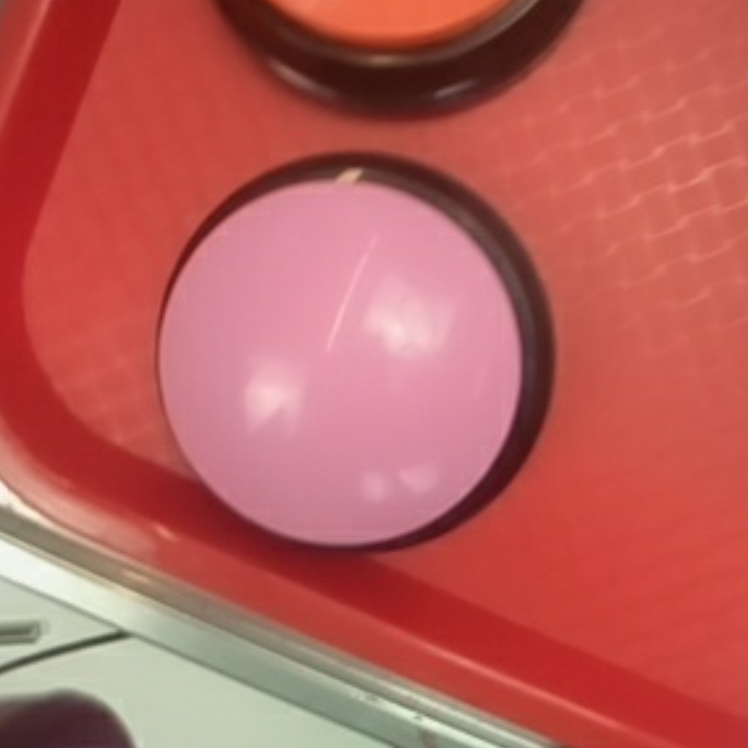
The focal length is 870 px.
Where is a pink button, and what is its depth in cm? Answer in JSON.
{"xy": [355, 371], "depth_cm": 16.1}
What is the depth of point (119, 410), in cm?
19.5
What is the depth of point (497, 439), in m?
0.164
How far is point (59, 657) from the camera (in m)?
0.219
